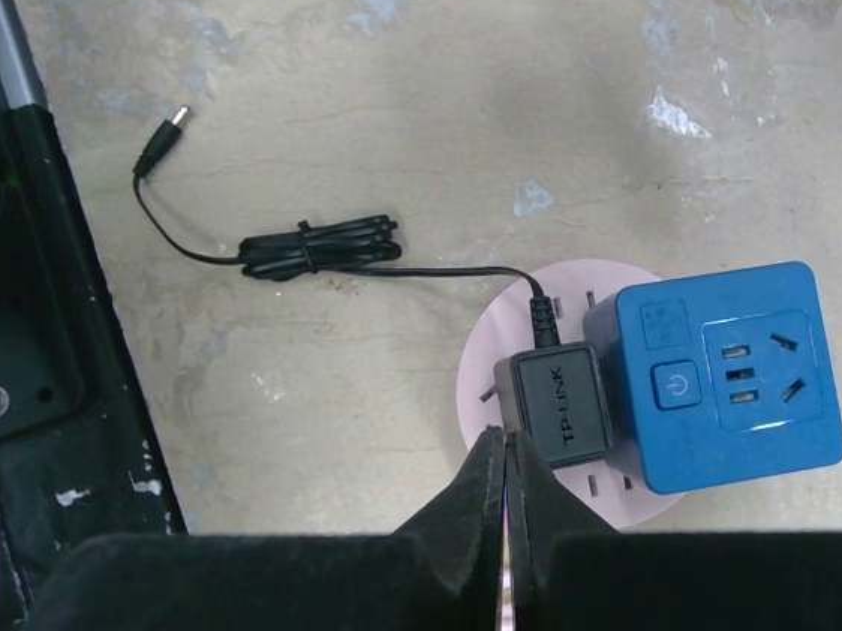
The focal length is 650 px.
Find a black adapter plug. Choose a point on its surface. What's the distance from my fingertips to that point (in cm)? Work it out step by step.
Where the fingertips would meet: at (505, 444), depth: about 14.8 cm
Black adapter plug: at (547, 379), depth: about 19.0 cm
Ahead = object depth - fingertip depth = 19.0 - 14.8 = 4.2 cm
Right of the fingertips: about 1.2 cm
Down from the fingertips: about -1.1 cm
Total distance = sqrt(ahead^2 + right^2 + down^2) = sqrt(4.2^2 + 1.2^2 + (-1.1)^2) = 4.5 cm
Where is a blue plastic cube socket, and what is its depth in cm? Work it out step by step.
Location: (710, 345)
Edges: (695, 277), (732, 481)
Apparent size = sqrt((732 - 695)^2 + (481 - 277)^2) = 207 px
Real size: about 5.8 cm
Depth = focal length * real size / apparent size = 650 * 5.8 / 207 = 18.2 cm
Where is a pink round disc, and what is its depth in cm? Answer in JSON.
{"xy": [579, 281], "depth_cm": 26.8}
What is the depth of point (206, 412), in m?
0.267
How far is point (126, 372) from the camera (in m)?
0.266
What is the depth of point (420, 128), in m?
0.278
